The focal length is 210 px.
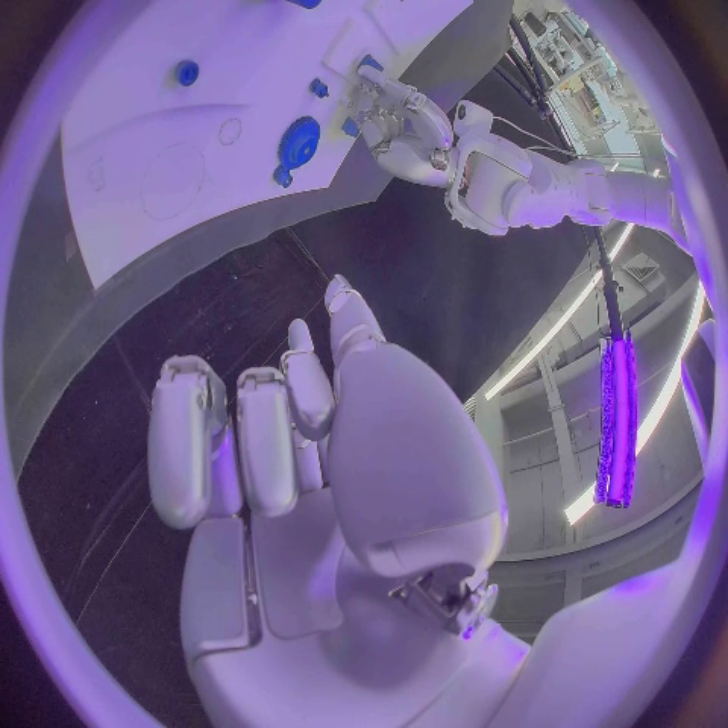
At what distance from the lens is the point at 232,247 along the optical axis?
26.0 centimetres

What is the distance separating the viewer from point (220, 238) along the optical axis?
22.1cm

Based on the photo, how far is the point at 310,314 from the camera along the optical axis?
89.5 centimetres

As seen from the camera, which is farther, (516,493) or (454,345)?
(516,493)

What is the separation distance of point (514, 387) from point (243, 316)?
322.1 cm

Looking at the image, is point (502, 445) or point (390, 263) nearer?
point (390, 263)

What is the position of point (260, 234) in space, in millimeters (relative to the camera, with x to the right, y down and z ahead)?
(-165, -176, 299)

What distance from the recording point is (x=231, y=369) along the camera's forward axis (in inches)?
26.11

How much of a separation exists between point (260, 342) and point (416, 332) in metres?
0.801

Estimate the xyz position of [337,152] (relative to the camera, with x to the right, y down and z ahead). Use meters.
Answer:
(-0.034, -0.290, 0.278)

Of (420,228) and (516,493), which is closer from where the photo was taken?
(420,228)

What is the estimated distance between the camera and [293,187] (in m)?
0.269

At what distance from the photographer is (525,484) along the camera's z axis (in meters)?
2.005

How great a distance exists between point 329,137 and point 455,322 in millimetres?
1023

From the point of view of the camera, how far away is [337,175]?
34.3 centimetres

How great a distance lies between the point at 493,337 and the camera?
1.074 metres

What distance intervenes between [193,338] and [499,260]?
1.404m

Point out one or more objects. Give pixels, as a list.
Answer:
- board (150,169)
